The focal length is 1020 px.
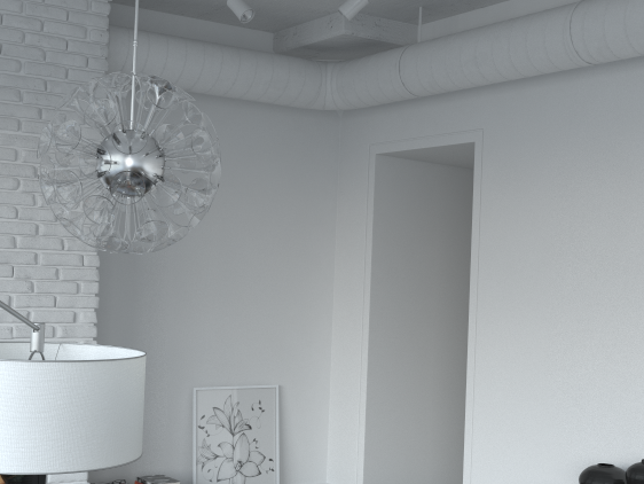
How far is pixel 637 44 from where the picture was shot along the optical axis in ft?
15.2

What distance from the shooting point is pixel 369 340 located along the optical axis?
22.1 feet

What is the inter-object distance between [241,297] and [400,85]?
1.76 metres

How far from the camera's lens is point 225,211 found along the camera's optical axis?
6569mm

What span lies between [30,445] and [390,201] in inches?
204

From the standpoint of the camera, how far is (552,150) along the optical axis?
549 cm

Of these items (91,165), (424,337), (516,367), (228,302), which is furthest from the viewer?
(424,337)

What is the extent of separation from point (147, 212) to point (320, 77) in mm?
3619

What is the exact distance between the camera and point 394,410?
6859mm

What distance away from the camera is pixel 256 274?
6.70 meters

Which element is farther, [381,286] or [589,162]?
[381,286]

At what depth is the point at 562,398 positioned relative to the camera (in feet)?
17.6

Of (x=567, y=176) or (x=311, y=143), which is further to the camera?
(x=311, y=143)

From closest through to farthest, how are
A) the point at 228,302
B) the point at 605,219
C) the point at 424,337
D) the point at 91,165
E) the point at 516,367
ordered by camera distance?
the point at 91,165 < the point at 605,219 < the point at 516,367 < the point at 228,302 < the point at 424,337

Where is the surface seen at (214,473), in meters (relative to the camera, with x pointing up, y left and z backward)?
(-1.47, 0.68, -6.44)

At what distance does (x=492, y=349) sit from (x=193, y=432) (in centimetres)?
196

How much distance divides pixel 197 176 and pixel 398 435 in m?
2.20

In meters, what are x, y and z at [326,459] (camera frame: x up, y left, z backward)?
(-1.50, -0.03, -7.02)

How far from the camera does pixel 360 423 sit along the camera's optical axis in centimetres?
675

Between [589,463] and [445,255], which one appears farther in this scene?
[445,255]

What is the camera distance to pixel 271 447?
6.69 meters

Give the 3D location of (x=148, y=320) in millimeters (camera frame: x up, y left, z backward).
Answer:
(-486, 1075, -6253)

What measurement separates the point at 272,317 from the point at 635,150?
271cm
